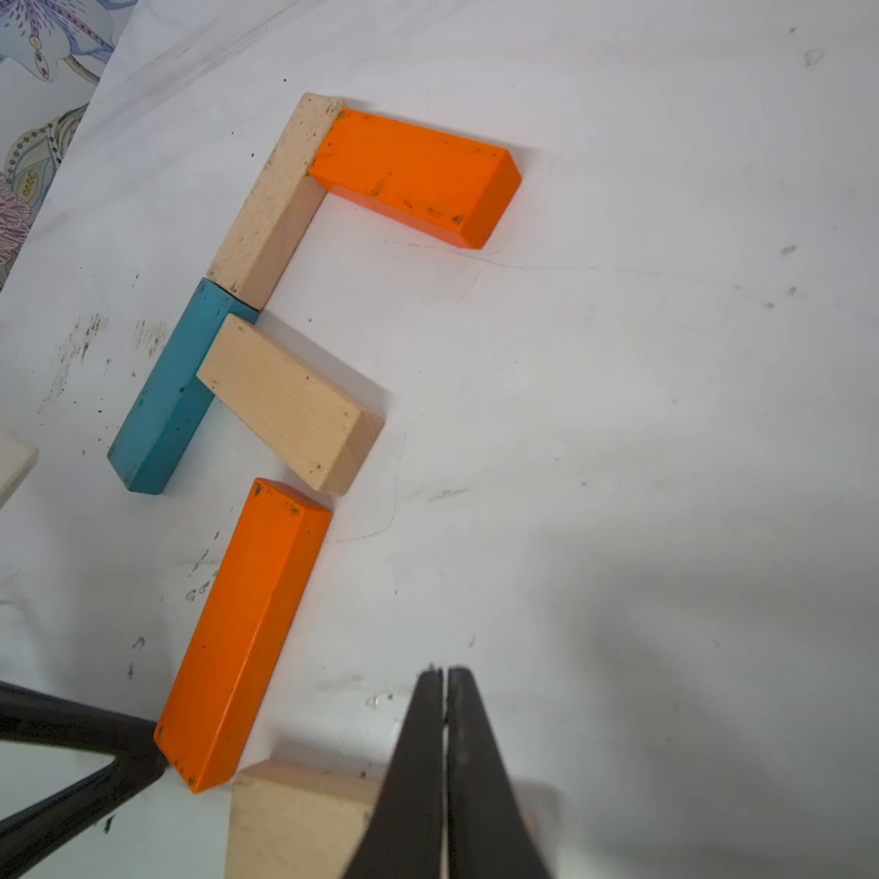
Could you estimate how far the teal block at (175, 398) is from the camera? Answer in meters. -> 0.208 meters
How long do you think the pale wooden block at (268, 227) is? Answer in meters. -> 0.088 meters
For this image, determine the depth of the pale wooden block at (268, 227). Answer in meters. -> 0.205 meters
